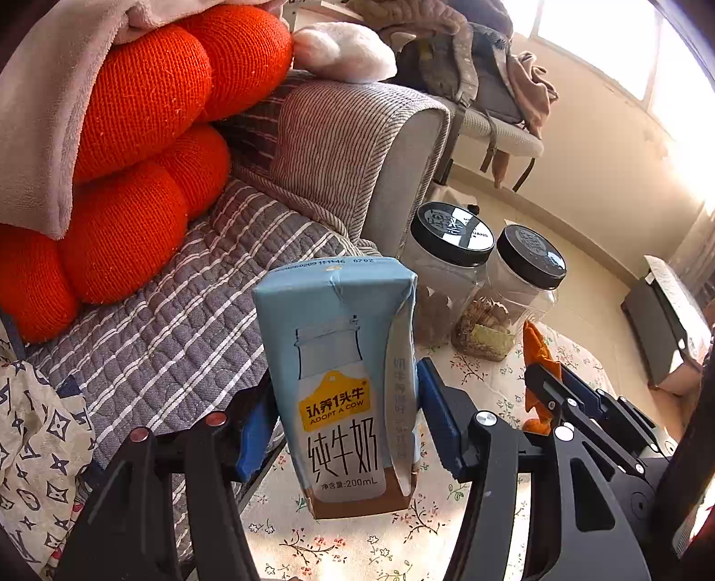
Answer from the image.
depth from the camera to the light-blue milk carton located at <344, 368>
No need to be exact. Roughly 4 inches.
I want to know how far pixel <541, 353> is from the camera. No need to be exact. Roughly 6 inches.
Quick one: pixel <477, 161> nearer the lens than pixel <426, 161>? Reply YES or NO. NO.
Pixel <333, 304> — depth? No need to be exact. Roughly 3 inches.
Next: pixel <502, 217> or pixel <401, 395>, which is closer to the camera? Pixel <401, 395>.
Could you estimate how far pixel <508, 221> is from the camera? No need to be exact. Roughly 52 inches.
